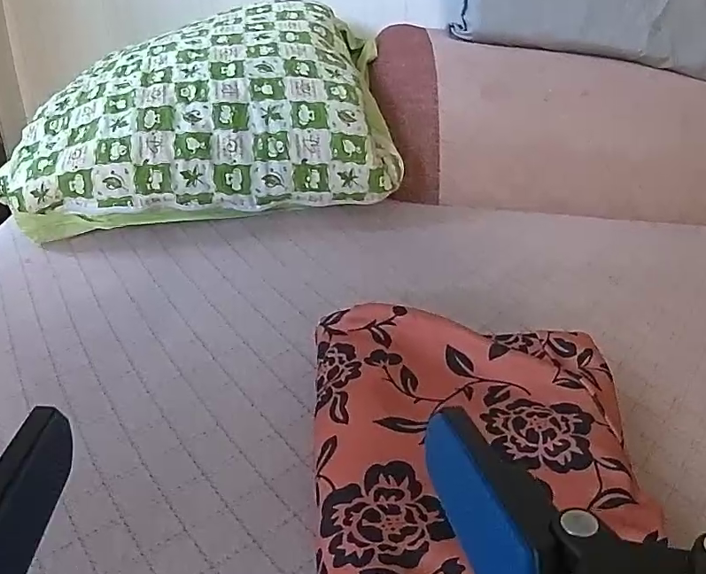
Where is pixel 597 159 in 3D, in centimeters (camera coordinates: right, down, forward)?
(38.7, -19.0, 77.1)

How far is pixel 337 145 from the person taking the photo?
2.166 ft

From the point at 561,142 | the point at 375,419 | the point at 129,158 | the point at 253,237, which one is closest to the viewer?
the point at 375,419

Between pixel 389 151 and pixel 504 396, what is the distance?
1.409ft

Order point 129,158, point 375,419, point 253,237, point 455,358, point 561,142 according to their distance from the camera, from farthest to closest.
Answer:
point 561,142 → point 253,237 → point 129,158 → point 455,358 → point 375,419

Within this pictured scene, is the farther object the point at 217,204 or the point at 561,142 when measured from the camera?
the point at 561,142

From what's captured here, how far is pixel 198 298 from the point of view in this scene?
55.9cm

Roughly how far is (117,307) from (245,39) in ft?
1.38

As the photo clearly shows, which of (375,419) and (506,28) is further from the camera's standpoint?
(506,28)

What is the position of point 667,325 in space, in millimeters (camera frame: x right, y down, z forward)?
(368, 46, 554)

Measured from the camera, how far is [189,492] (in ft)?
1.18

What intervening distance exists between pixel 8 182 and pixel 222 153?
29.1 cm

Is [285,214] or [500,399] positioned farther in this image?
[285,214]

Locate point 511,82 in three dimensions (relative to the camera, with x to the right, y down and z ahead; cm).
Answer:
(25.5, -30.6, 77.5)

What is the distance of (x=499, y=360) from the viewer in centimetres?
40.3

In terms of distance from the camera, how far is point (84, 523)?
0.32 m

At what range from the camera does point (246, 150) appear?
637 millimetres

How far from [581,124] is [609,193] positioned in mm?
115

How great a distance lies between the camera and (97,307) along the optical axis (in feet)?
1.76

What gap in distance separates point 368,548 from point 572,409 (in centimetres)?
17.8

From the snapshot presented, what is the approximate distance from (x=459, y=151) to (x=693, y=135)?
1.400 ft

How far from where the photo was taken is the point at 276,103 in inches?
25.56

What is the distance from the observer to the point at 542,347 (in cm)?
42.5
